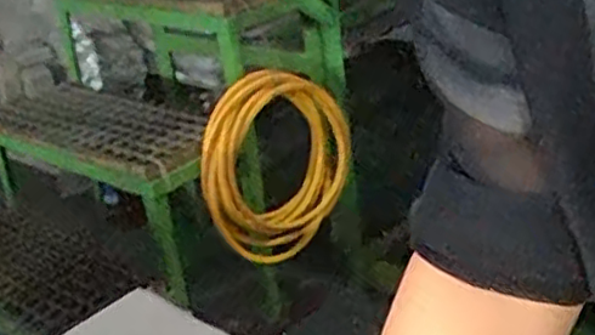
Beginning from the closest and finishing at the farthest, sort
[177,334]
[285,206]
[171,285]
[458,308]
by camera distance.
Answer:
[458,308], [177,334], [171,285], [285,206]

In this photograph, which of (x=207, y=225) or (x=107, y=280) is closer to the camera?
(x=207, y=225)

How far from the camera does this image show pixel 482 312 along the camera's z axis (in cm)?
35.4

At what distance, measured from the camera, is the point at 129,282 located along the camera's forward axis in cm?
222.6

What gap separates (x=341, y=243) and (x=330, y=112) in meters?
0.346

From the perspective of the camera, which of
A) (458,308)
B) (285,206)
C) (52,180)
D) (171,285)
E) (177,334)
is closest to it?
(458,308)

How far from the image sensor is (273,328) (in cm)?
185.2

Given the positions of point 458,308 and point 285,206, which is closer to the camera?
point 458,308

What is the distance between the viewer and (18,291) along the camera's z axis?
6.131ft

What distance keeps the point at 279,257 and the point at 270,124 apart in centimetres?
29.7

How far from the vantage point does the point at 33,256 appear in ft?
6.380

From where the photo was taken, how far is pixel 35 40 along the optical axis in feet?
9.113

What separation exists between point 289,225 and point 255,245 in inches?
3.68

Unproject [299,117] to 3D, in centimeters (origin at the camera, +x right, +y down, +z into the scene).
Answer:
(0.4, -11.7, 177.9)

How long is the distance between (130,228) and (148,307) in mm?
1456

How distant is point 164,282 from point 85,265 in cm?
67.8

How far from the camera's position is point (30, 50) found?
108.80 inches

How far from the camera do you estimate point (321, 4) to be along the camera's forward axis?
1736 millimetres

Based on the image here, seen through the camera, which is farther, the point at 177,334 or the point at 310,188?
the point at 310,188

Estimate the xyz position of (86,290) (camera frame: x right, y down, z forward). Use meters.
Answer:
(-0.591, 0.345, 2.133)

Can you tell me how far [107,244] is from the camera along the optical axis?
217.9 centimetres

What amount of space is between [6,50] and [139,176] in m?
1.503

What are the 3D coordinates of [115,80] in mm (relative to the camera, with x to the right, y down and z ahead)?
(-620, -297, 2601)
